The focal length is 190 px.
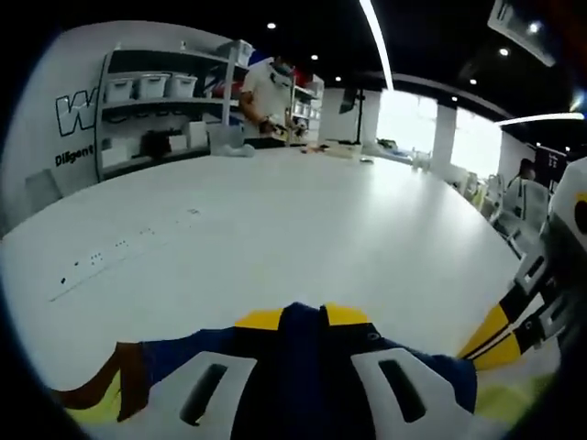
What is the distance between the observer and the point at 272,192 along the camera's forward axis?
37.4 centimetres

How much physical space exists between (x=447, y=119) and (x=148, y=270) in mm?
6429

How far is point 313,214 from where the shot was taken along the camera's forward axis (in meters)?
0.29

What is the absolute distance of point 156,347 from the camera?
0.08m

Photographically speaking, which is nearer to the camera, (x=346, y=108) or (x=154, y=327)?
(x=154, y=327)

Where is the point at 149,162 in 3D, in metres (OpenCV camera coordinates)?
(-1.433, -0.548, 1.409)

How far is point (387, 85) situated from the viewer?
3.98m

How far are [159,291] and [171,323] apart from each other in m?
0.04

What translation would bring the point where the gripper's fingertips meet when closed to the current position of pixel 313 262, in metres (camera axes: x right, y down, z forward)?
(0.018, -0.008, 0.063)

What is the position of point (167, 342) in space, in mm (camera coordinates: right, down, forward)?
(-84, 79, 85)

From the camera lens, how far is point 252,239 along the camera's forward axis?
0.22 metres

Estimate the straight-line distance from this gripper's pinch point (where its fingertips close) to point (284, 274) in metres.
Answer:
0.04

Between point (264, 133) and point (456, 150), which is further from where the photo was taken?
point (456, 150)

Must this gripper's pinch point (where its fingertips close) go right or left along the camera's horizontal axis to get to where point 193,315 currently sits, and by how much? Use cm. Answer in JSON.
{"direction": "left", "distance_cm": 7.2}

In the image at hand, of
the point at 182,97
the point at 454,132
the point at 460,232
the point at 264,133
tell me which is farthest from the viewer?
the point at 454,132

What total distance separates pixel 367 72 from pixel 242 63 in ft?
12.15

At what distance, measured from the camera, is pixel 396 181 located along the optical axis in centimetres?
63.1

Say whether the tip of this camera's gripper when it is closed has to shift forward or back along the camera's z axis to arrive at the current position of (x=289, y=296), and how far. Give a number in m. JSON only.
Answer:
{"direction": "forward", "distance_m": 0.020}

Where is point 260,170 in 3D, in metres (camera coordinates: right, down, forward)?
(-0.112, -0.144, 0.556)

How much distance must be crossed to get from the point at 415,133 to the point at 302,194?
5622 millimetres

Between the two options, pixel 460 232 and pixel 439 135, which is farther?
pixel 439 135

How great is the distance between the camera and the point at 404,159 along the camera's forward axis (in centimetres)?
241.8

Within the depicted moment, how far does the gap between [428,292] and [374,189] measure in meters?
0.37

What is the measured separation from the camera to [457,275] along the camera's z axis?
16.8 centimetres

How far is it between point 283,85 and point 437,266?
5.038ft

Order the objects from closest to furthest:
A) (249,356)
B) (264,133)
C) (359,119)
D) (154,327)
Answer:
(249,356) → (154,327) → (264,133) → (359,119)

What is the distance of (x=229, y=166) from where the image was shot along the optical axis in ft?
1.99
